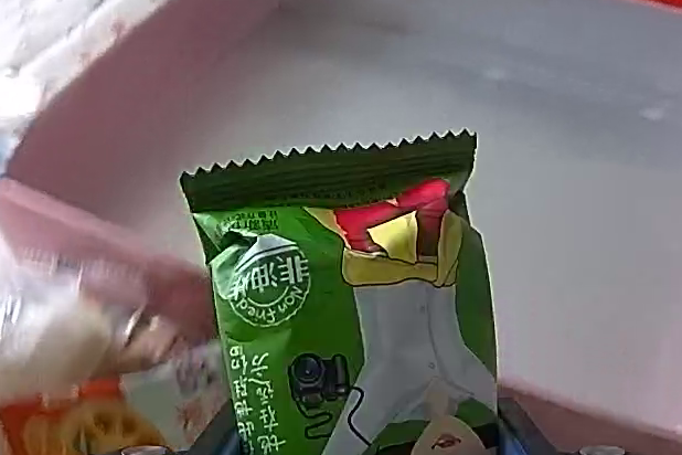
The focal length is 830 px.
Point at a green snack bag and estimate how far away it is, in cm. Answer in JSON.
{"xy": [361, 373], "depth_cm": 11.7}
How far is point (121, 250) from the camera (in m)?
0.238
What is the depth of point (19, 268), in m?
0.286
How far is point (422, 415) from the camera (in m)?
0.117
